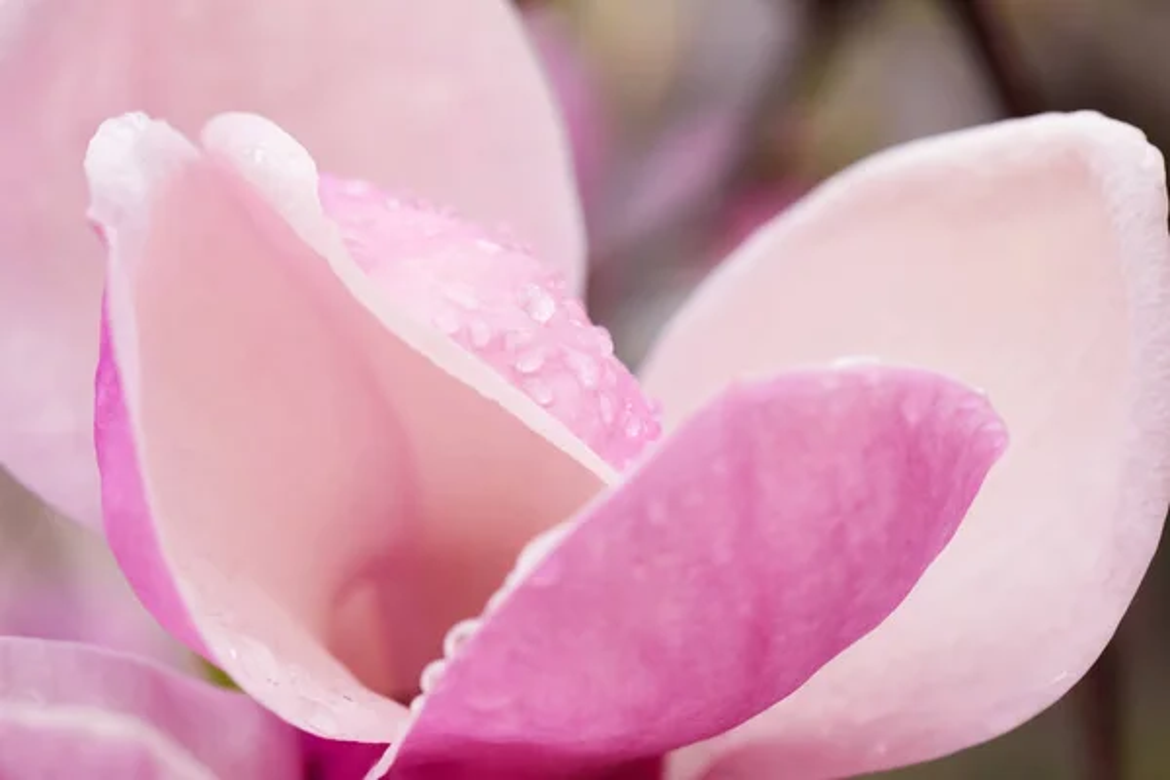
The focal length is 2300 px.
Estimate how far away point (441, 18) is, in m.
0.211
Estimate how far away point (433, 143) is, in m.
0.213
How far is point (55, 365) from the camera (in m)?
0.188
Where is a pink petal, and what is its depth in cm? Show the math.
Pixel: (297, 431)
Edge pixels: (133, 116), (414, 689)
Size in the image = √((414 - 133)² + (689 - 116)²) = 638 px
Actual size ≈ 4.8 cm
Depth = focal length × actual size / size in the image = 2300 × 4.8 / 638 = 17.3 cm
